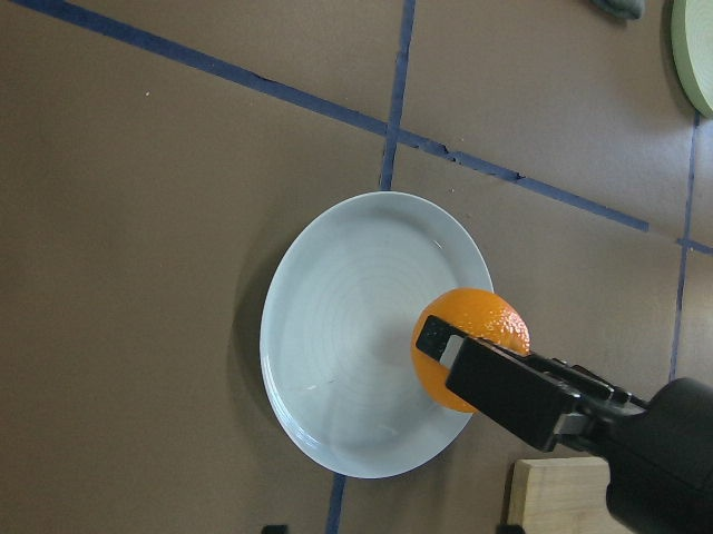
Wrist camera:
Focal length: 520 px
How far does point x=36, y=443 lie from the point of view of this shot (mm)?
259 mm
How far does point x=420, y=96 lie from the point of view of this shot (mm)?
381 mm
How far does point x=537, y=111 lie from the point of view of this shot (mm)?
446 mm
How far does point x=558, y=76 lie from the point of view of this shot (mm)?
460 mm
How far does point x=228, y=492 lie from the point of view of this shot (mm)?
310 mm
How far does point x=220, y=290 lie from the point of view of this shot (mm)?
306 mm
